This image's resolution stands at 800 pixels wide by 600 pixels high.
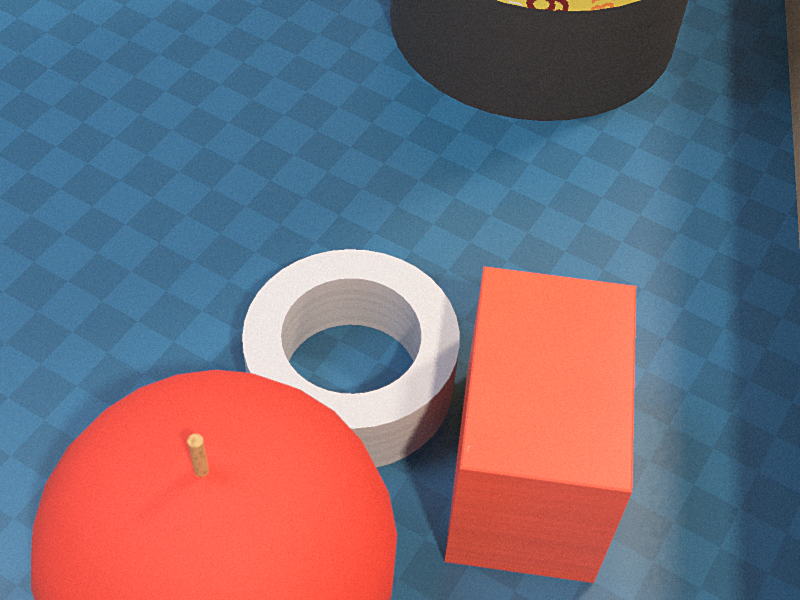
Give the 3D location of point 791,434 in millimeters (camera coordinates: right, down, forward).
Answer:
(93, 32, 280)

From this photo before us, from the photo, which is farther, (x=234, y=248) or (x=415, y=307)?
(x=234, y=248)

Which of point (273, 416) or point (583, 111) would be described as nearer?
point (273, 416)

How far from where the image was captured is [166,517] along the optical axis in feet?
0.639

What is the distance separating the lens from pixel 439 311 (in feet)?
0.900

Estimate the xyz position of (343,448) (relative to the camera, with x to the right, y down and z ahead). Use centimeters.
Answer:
(-1.0, 2.7, 21.4)

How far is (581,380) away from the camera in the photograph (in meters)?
0.236

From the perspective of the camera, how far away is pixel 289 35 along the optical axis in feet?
1.170

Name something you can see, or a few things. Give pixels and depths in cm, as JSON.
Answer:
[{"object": "block", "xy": [545, 425], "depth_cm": 22.9}]

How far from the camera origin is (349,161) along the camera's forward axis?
1.073ft

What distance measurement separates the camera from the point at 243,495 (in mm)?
197

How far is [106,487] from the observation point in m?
0.200

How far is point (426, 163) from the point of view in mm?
328

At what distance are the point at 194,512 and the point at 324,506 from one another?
0.073ft

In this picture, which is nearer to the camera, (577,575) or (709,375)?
(577,575)

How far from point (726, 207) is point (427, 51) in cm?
9.5

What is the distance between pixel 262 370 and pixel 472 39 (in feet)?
0.382

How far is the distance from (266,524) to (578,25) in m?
0.173
